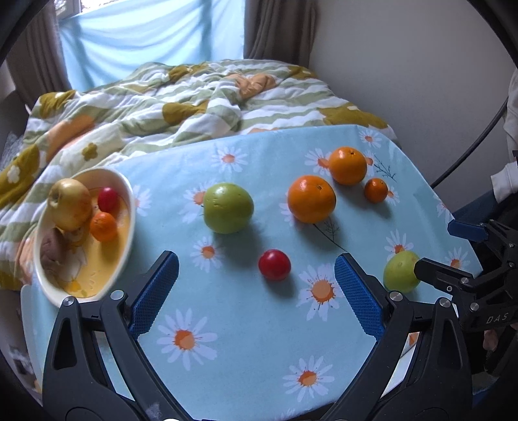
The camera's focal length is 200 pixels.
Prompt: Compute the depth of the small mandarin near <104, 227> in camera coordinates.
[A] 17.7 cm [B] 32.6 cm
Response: [A]

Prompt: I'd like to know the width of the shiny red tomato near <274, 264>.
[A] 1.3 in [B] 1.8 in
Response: [A]

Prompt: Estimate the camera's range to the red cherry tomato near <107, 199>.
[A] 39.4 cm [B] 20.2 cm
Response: [B]

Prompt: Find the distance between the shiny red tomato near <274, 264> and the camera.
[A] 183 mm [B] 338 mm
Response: [A]

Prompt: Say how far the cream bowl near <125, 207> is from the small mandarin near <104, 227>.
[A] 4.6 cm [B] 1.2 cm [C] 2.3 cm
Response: [A]

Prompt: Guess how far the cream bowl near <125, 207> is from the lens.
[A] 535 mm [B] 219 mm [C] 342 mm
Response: [B]

